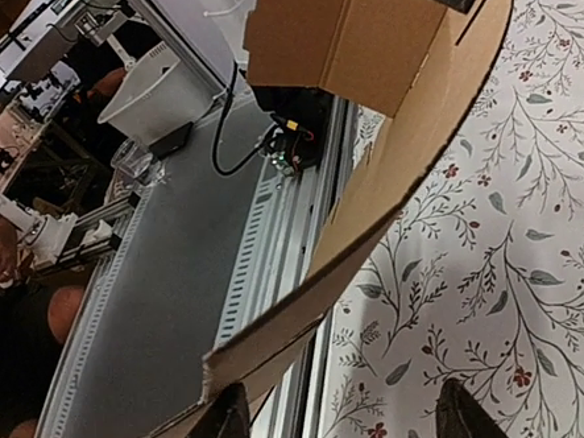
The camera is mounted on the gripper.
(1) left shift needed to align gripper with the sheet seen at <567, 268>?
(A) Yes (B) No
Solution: B
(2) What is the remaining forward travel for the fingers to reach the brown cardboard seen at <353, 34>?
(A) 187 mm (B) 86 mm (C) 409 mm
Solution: A
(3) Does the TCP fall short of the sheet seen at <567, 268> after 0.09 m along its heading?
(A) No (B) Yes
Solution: B
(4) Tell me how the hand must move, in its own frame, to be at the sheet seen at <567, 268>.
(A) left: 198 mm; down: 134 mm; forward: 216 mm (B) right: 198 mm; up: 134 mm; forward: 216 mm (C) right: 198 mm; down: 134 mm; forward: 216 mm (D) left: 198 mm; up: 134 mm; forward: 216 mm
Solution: C
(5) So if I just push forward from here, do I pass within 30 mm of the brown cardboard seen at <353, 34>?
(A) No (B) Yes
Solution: A
